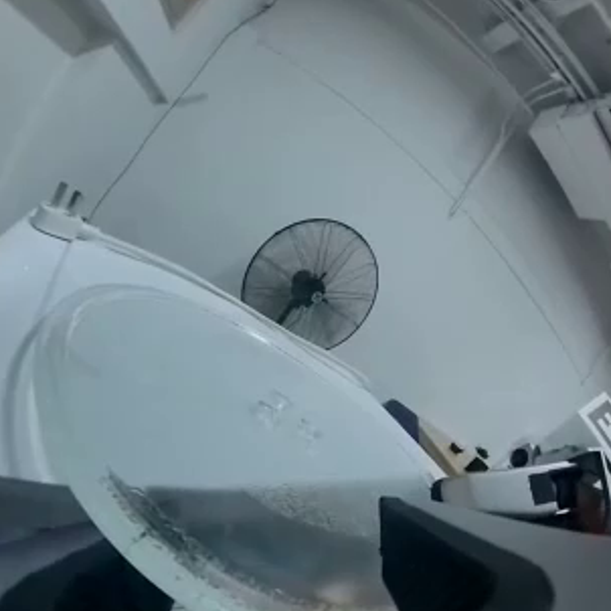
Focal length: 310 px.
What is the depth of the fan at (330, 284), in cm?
162.4
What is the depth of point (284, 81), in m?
1.372
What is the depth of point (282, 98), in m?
1.409
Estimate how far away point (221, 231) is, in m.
1.643
